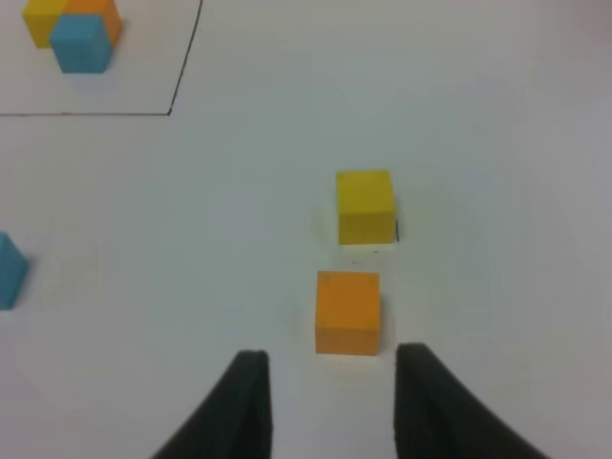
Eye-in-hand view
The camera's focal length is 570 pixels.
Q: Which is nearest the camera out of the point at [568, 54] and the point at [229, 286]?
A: point at [229, 286]
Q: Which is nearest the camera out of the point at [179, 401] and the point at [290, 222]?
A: point at [179, 401]
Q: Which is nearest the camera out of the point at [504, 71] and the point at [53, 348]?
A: point at [53, 348]
